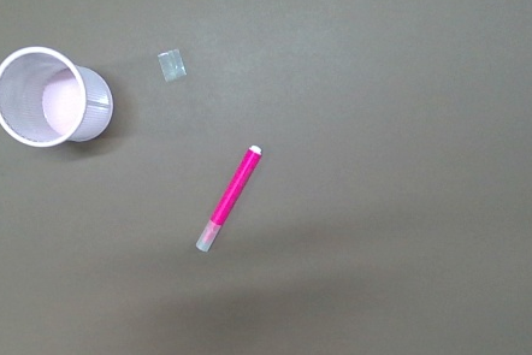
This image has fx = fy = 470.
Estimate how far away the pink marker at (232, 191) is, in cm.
53.0
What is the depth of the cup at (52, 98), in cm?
45.5
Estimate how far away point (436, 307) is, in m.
0.538
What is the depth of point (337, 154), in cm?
51.0
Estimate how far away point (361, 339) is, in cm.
55.0
